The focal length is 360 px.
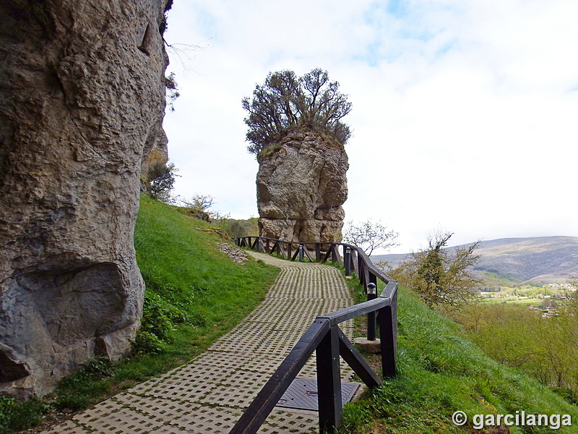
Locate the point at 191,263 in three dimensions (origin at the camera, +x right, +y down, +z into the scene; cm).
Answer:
(-242, 116, 886)

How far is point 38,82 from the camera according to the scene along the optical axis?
3.48m

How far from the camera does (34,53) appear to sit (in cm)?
348

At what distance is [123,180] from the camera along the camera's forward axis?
4.29 metres

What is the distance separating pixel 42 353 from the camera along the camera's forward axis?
11.9 feet

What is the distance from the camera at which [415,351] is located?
445cm

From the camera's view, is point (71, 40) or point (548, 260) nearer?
point (71, 40)

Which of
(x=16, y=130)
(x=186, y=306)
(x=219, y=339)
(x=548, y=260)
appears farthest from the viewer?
(x=548, y=260)

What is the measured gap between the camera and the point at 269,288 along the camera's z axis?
9914mm

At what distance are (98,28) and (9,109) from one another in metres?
1.23

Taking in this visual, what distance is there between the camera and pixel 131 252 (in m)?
4.54

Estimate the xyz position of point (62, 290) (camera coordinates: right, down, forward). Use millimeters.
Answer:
(-2459, 796, 3859)

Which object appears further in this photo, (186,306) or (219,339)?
(186,306)

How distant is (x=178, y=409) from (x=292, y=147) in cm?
2256

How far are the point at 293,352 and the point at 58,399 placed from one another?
9.48 ft

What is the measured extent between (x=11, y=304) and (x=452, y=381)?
437cm

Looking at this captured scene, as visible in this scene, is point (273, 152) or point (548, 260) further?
point (548, 260)

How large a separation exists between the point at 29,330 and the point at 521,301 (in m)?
38.0

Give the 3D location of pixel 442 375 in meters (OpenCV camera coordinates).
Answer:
(1.67, 1.73, 3.87)

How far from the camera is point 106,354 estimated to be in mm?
4215

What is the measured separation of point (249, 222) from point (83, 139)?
35.5 meters

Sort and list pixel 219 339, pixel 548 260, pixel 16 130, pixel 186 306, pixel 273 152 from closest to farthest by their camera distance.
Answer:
pixel 16 130 < pixel 219 339 < pixel 186 306 < pixel 273 152 < pixel 548 260

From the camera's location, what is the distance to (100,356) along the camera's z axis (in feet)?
13.7
